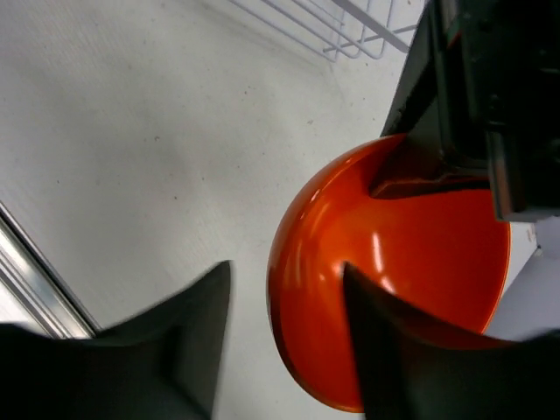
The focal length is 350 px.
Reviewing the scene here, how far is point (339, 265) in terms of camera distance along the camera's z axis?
16.7 centimetres

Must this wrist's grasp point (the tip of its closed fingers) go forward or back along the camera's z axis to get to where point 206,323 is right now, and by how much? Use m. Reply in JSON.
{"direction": "back", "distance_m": 0.049}

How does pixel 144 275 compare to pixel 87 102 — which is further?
pixel 144 275

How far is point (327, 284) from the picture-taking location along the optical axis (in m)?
0.164

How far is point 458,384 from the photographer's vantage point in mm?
52

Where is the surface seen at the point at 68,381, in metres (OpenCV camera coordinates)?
(-0.028, 0.021, 0.043)

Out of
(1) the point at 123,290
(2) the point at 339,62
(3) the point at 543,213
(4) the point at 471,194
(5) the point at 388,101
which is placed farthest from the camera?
(5) the point at 388,101

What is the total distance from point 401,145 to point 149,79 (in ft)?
0.767

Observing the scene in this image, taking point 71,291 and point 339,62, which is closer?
point 71,291

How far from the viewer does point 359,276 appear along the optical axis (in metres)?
0.123

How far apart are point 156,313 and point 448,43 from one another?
100 millimetres

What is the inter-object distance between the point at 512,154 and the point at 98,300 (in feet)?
0.942

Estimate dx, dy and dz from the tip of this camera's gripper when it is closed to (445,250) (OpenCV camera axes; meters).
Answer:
(0.077, -0.001, 0.014)

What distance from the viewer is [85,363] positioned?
0.147ft

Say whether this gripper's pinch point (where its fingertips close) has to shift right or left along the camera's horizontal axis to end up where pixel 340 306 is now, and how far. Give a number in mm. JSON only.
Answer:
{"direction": "right", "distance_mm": 27}

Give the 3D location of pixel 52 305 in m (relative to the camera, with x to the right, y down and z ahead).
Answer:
(-0.169, 0.065, 0.244)

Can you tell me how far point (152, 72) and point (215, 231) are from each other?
0.144 metres

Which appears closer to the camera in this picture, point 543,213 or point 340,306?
point 543,213

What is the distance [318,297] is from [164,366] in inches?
3.98

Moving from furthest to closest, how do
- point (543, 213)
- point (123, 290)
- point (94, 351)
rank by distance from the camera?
point (123, 290) > point (543, 213) > point (94, 351)

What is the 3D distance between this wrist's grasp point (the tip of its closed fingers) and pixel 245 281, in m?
0.197

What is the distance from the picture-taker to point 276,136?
34.6 centimetres

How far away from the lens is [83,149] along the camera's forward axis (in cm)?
25.4

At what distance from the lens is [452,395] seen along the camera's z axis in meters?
0.055

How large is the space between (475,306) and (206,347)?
0.406 feet

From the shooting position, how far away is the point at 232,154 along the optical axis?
321 mm

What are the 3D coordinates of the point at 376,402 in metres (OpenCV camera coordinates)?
(0.025, 0.051, 0.094)
